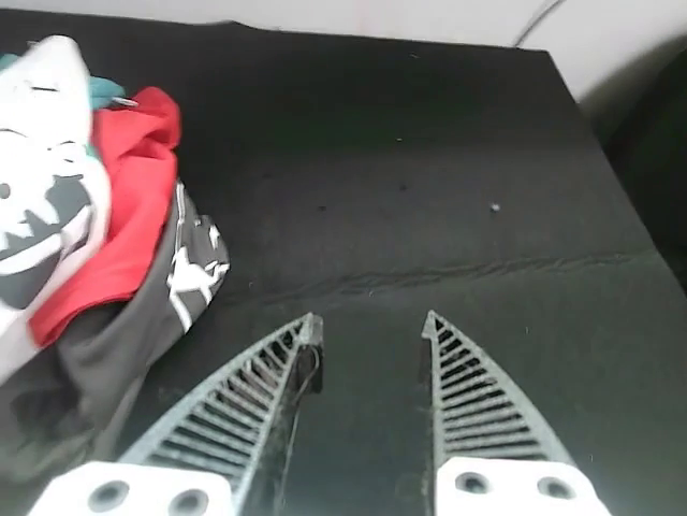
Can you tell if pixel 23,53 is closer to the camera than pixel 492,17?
Yes
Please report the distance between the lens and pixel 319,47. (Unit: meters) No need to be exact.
0.55
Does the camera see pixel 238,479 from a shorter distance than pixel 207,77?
Yes
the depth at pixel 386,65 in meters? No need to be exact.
0.57
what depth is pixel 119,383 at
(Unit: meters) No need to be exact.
0.29
